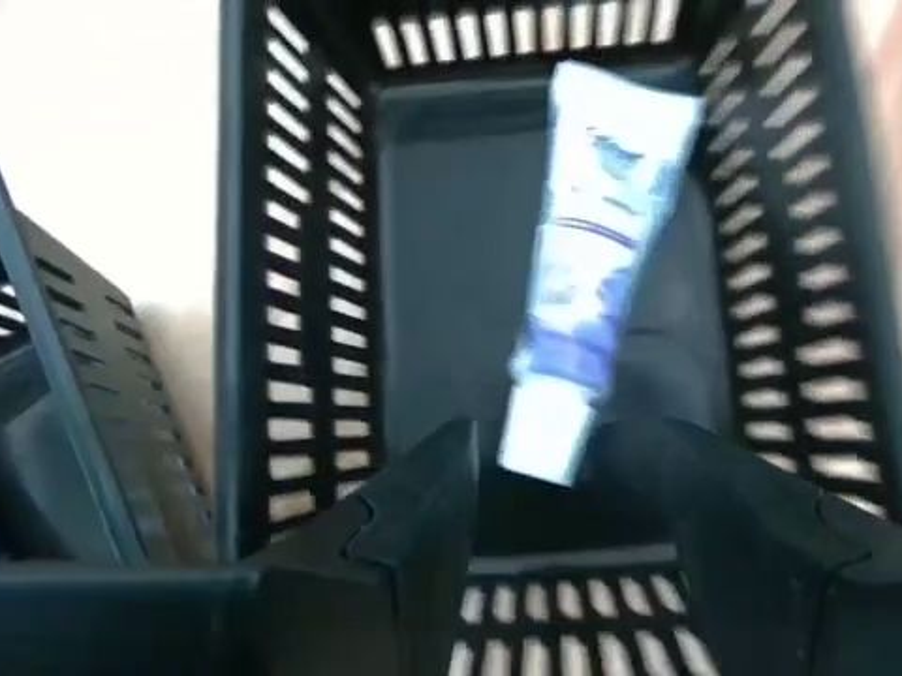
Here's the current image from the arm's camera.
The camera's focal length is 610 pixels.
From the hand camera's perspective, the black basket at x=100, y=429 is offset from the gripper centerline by 7 mm up.
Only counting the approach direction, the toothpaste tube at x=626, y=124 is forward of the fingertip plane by 59 mm.
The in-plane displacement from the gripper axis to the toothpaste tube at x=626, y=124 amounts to 16 mm right and 55 mm up.
